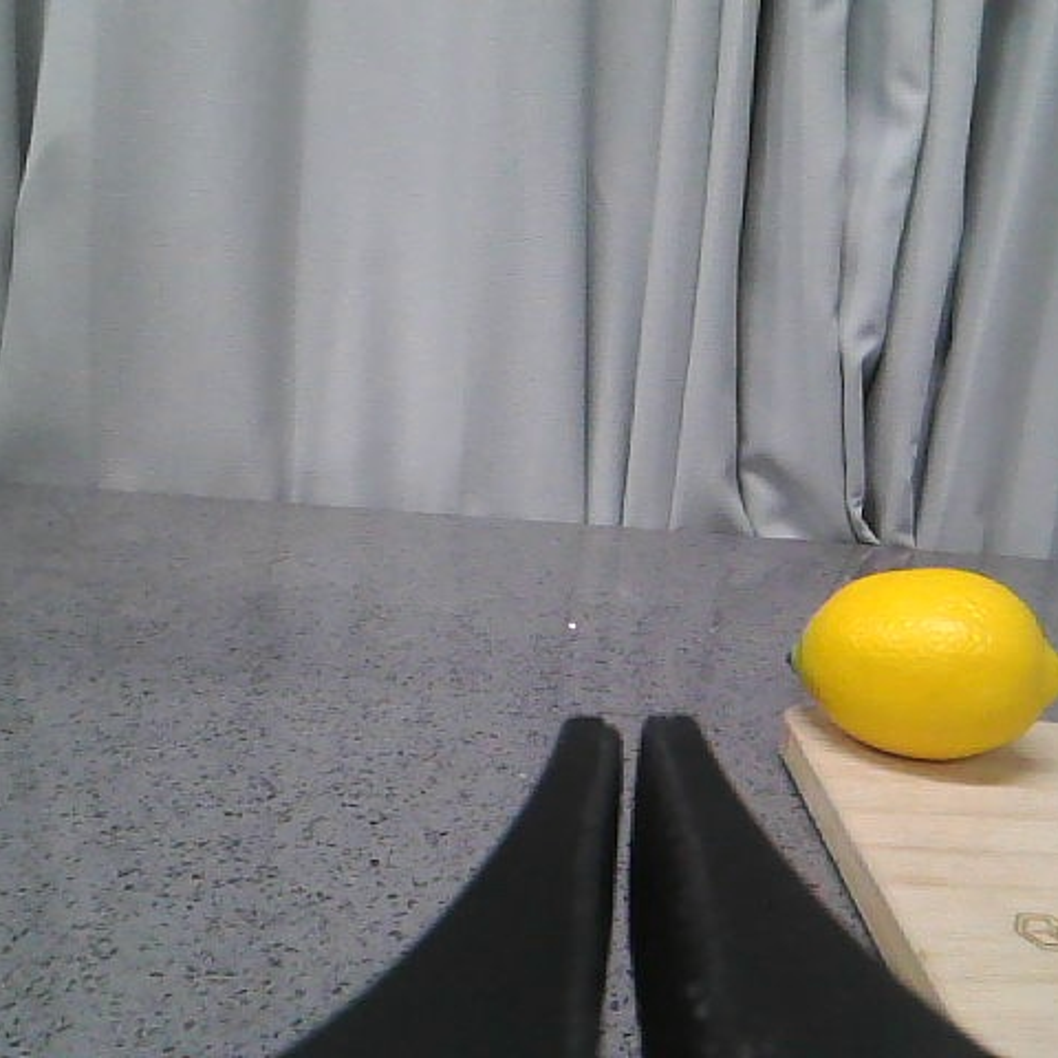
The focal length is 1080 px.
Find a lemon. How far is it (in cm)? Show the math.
Location: (926, 662)
Edges: (852, 585), (1008, 741)
Size in the image = sqrt((1008 - 852)^2 + (741 - 585)^2) = 221 px
Physical size: about 7.2 cm
Distance from the camera = focal length * physical size / size in the image = 1080 * 7.2 / 221 = 35.2 cm
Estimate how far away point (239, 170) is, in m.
0.652
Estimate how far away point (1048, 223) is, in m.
0.728
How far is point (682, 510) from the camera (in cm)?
72.7
